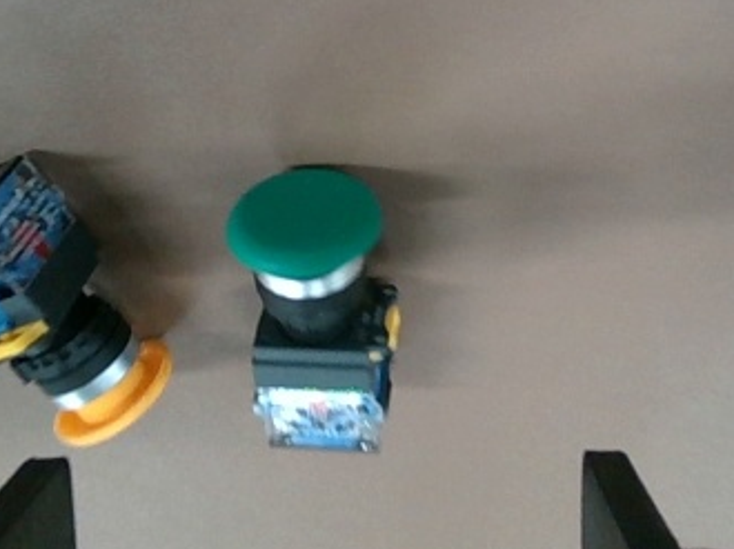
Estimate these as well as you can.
fingertips → the green cap near x=305, y=221:
0.07 m
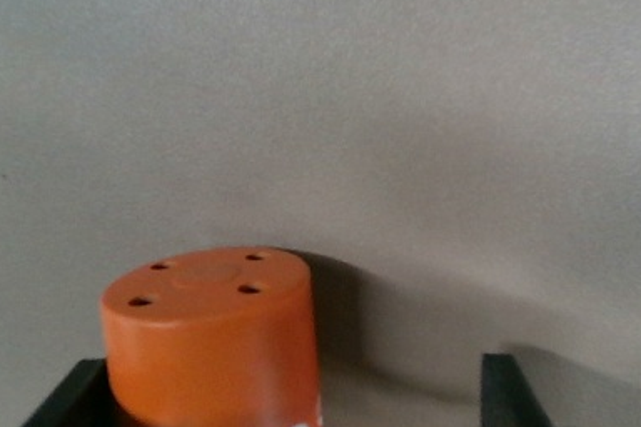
fingertips → the orange cylinder near x=212, y=381:
0.05 m
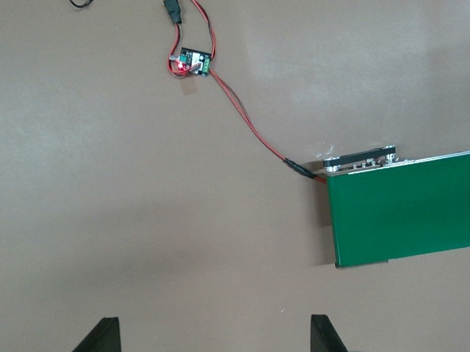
fingertips → the conveyor belt near x=418, y=206:
0.44 m
